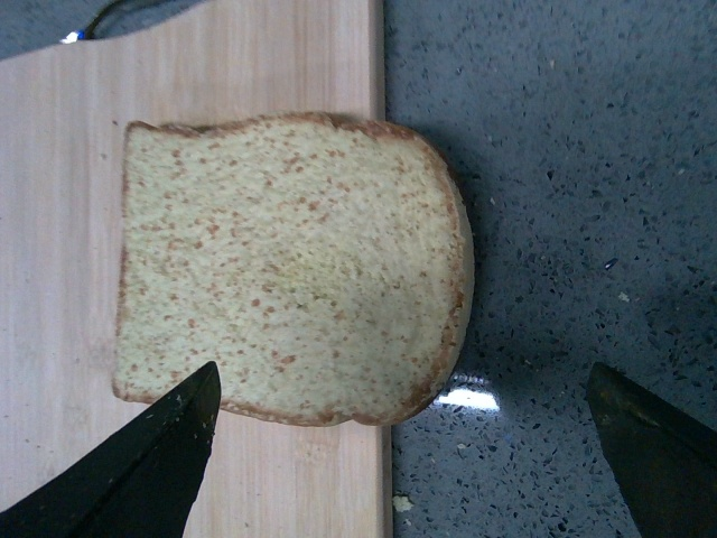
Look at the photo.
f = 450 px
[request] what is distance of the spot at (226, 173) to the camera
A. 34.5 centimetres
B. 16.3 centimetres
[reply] B
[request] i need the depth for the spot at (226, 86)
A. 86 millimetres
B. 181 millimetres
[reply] B
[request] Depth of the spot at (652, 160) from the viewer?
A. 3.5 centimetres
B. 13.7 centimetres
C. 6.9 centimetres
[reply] B
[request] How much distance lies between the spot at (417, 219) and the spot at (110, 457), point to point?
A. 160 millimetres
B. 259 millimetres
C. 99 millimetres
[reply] C
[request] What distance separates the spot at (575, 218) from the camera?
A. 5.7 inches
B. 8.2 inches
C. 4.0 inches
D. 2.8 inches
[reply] A
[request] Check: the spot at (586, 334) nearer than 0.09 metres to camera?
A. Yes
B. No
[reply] B
